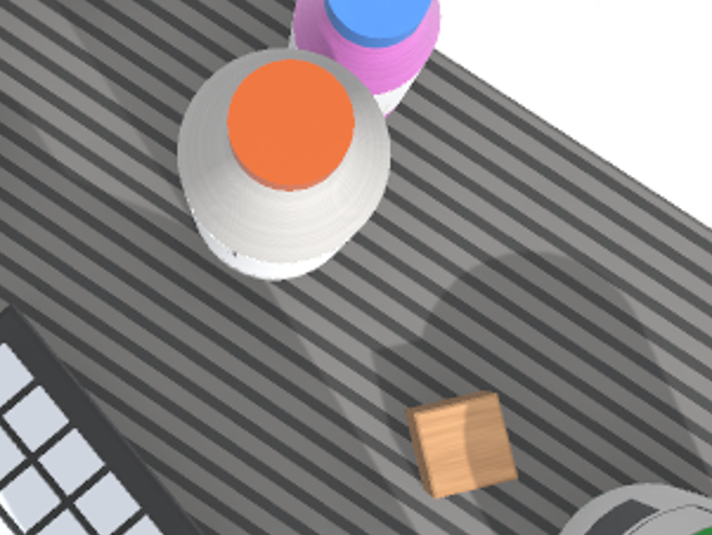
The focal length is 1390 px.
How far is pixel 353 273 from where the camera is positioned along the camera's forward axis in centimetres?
50.1

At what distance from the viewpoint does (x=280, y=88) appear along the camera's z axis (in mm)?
326

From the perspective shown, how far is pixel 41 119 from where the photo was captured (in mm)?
494

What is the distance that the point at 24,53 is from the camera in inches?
19.50

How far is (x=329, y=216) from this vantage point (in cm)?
36.3
